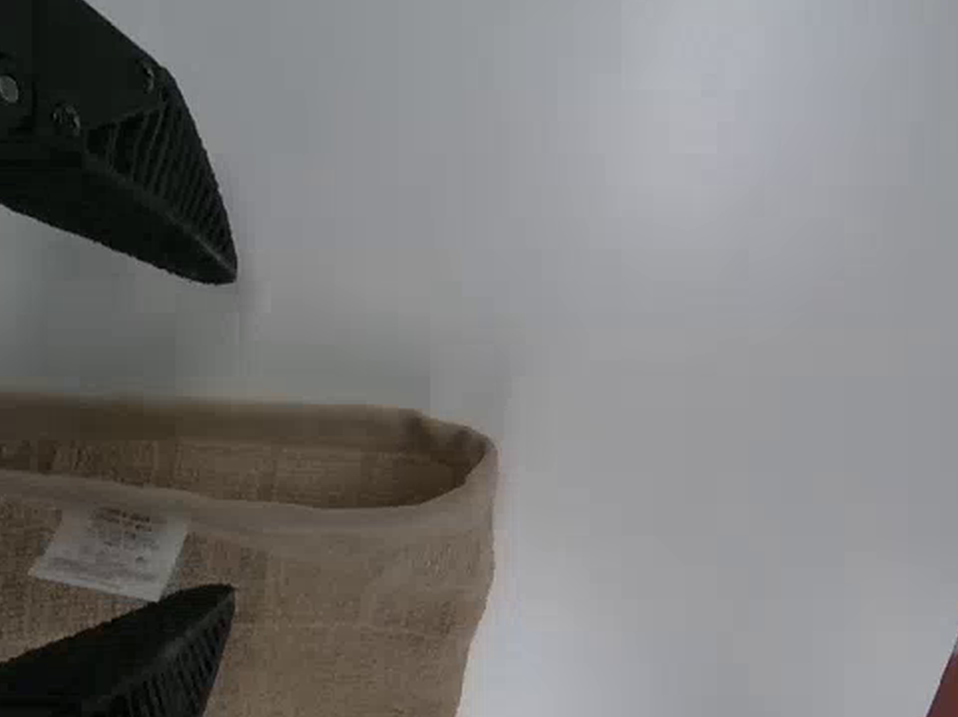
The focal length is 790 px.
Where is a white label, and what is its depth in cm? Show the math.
Pixel: (112, 550)
Edge pixels: (101, 589), (117, 511)
Size in the image = √((117 − 101)² + (589 − 511)²) = 80 px
Actual size ≈ 2.0 cm
Depth = focal length × actual size / size in the image = 790 × 2.0 / 80 = 19.8 cm
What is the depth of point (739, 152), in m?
0.28
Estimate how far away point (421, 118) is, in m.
0.22
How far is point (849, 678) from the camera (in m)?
0.42
